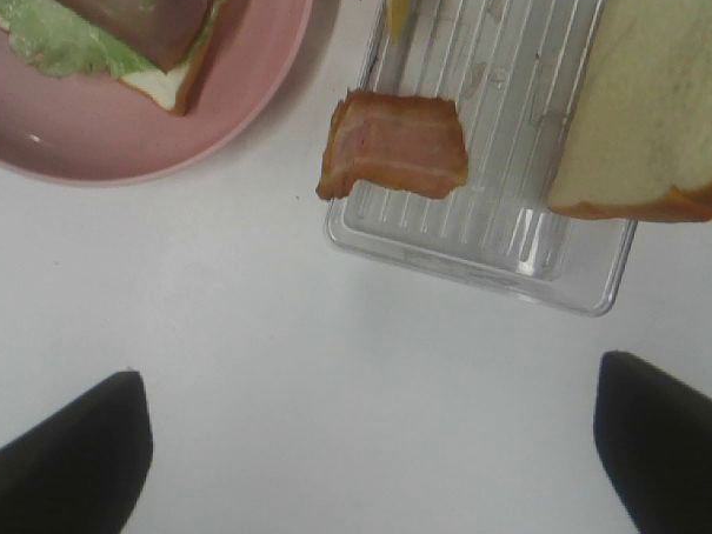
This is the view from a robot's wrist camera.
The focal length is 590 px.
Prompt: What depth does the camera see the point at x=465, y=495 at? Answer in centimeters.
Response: 32.8 centimeters

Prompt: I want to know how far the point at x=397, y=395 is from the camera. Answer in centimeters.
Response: 32.0 centimeters

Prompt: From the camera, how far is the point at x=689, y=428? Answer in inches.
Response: 3.6 inches

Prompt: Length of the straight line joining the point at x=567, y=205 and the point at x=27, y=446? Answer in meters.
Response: 0.243 meters

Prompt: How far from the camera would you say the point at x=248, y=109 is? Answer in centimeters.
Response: 27.5 centimeters

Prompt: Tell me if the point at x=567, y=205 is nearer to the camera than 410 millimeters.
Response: yes

